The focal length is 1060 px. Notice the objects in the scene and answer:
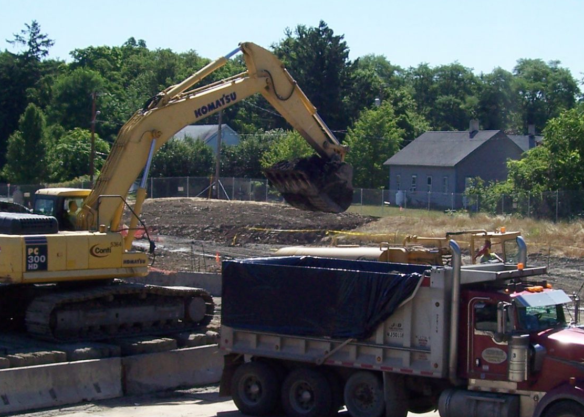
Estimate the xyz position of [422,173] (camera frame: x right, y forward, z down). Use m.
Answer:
(9.73, 80.52, -2.68)

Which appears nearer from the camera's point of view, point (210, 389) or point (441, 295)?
point (441, 295)

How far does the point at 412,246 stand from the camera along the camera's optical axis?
1626 cm

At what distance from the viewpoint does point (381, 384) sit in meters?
14.6

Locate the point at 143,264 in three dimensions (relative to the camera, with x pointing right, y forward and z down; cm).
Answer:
(-287, 2039, 109)

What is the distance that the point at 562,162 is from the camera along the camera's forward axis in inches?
2175

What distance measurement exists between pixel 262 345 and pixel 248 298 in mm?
713

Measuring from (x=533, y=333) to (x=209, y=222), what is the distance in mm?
36081

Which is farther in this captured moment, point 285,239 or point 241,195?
point 241,195

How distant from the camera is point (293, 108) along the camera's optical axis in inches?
877

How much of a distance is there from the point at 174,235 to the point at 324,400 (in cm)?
3397

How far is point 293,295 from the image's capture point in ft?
50.0

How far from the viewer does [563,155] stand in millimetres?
55567

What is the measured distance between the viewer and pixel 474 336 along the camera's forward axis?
46.1 feet

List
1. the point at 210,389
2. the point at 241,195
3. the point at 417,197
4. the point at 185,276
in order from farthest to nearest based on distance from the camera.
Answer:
the point at 417,197
the point at 241,195
the point at 185,276
the point at 210,389

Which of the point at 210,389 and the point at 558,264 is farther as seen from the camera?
the point at 558,264

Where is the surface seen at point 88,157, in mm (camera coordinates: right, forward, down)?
(-13558, 69915, -3352)

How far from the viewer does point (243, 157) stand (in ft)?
253

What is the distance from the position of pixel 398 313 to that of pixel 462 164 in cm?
6539

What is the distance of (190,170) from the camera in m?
72.8

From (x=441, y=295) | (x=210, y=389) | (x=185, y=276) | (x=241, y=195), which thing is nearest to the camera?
(x=441, y=295)

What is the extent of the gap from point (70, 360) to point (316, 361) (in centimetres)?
486

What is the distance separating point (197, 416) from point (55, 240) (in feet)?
15.4
